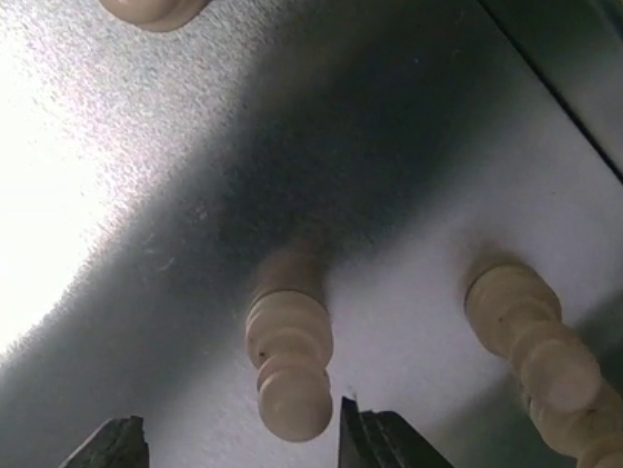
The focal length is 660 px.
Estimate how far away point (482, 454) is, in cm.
13.4
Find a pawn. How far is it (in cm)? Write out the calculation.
Position in the image: (288, 324)
Endpoints: (254, 366), (326, 366)
Apparent span = 326 - 254 = 72 px
Real span ~ 1.2 cm
Depth = focal length * real span / apparent span = 660 * 1.2 / 72 = 11.0 cm
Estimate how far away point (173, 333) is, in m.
0.126
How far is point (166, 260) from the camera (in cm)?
12.1
